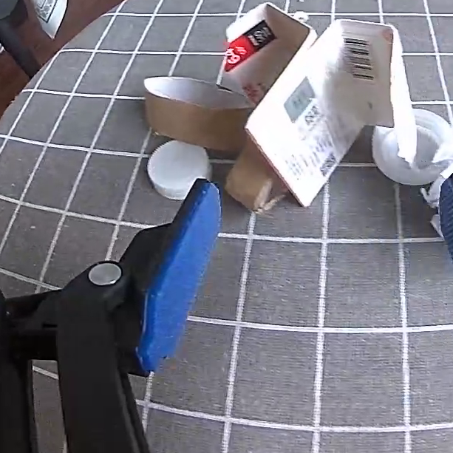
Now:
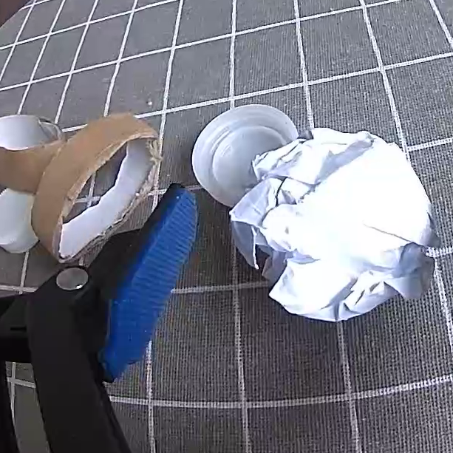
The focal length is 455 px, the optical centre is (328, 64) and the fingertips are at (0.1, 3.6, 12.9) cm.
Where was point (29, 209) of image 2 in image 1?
[204, 162]
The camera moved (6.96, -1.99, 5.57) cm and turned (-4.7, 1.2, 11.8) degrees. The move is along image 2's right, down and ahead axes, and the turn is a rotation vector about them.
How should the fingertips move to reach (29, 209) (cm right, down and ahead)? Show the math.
Match in image 1: (204, 162)
Lens distortion: too large to triangulate
Depth by eye ≈ 15.4 cm
Right of the camera ≈ -12.6 cm
Down from the camera ≈ 6.1 cm
From the fingertips = (right, down, depth) − fingertips = (-12.6, 6.1, 15.4) − (0.1, 3.6, 12.9) = (-12.7, 2.5, 2.5) cm
If I closed now, would that point be between the fingertips? no
